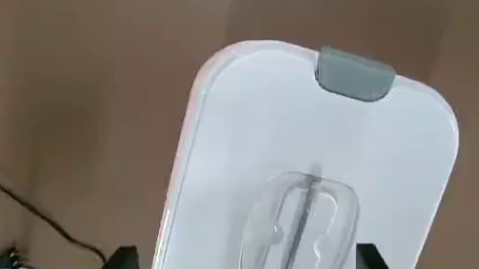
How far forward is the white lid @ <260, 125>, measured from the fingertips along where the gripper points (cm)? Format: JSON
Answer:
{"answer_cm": 15.5}
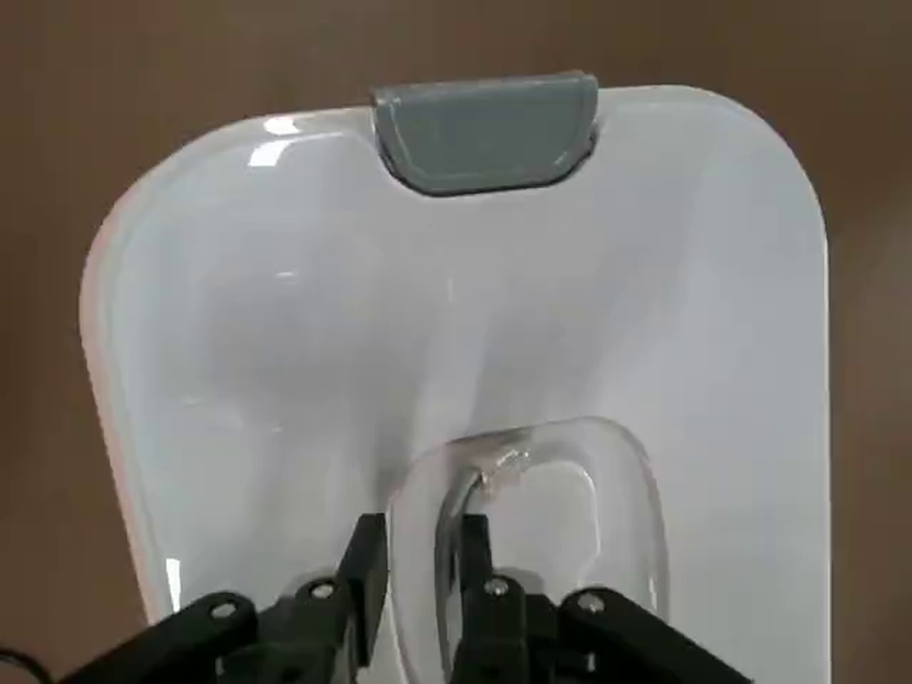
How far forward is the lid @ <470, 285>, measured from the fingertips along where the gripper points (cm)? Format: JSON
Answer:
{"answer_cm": 1.5}
